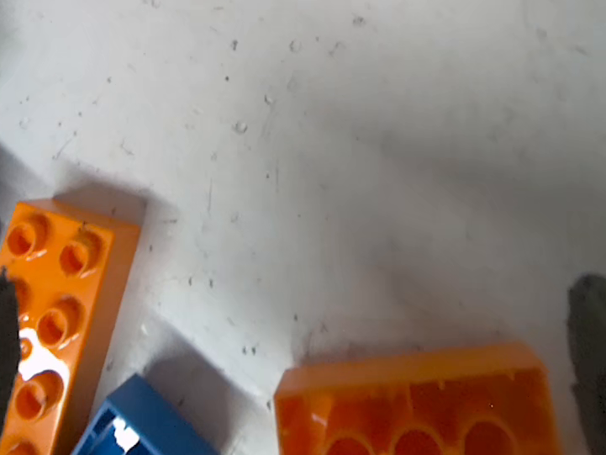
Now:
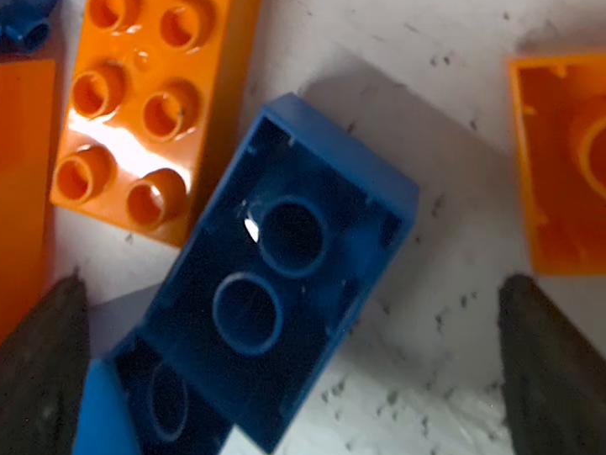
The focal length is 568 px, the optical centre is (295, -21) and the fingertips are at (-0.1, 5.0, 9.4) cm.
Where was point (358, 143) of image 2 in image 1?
[181, 421]
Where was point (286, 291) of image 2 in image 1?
out of view
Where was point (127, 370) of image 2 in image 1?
out of view
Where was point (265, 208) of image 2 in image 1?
out of view
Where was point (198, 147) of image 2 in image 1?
[55, 428]
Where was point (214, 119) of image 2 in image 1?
[71, 401]
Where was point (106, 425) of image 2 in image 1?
out of view
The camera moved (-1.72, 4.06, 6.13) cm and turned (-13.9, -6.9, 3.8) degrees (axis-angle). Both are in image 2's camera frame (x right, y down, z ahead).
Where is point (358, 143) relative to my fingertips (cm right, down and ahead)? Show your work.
Same point in image 1: (181, 421)
Lens distortion: small, but non-square pixels can throw off triangulation
Estimated depth ≈ 11.4 cm
Right of the camera ≈ 1.3 cm
Down from the camera ≈ 3.1 cm
From the fingertips = (right, down, depth) - fingertips = (1.3, 3.1, 11.4) - (-0.1, 5.0, 9.4) = (1.4, -1.9, 2.0) cm
Would closing now pinch that exact spot? no
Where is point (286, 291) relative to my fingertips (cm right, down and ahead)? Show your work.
Same point in image 1: out of view, so can't triangulate
Estimated depth ≈ 10.1 cm
Right of the camera ≈ -0.2 cm
Down from the camera ≈ 5.2 cm
From the fingertips = (right, down, depth) - fingertips = (-0.2, 5.2, 10.1) - (-0.1, 5.0, 9.4) = (-0.1, 0.2, 0.7) cm
Would closing now pinch that exact spot? maybe
